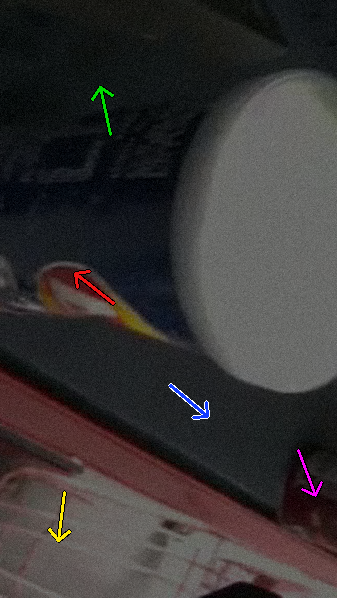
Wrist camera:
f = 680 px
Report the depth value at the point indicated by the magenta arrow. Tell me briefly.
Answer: Roughly 47.5 cm from the viewpoint.
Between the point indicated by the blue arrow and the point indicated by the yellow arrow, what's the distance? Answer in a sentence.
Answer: It comes to 110.5 cm.
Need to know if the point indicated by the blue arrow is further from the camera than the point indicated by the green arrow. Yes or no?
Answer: Yes.
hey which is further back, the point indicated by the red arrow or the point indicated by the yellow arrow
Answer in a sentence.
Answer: The more distant is the point indicated by the yellow arrow.
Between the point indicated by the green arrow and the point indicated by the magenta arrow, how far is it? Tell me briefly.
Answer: Around 30.6 cm, point to point.
